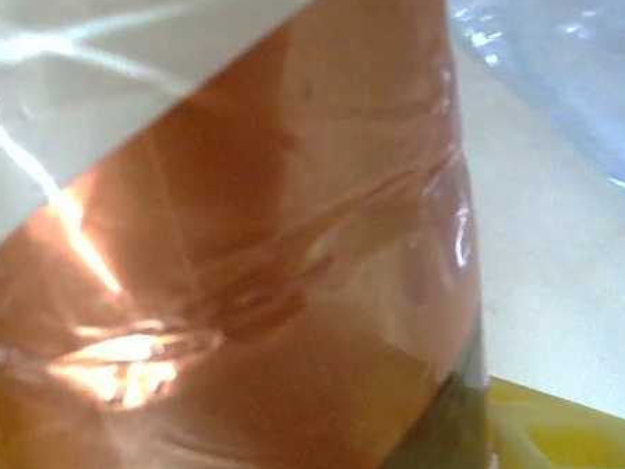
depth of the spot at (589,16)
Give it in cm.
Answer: Around 12.6cm.
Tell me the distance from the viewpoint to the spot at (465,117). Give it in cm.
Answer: Around 13.6cm.
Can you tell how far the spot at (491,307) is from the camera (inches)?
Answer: Around 5.8in.
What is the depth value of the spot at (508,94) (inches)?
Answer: Around 5.2in.
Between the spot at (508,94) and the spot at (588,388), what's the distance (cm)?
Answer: Around 7.7cm.
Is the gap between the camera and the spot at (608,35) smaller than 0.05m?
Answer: No.
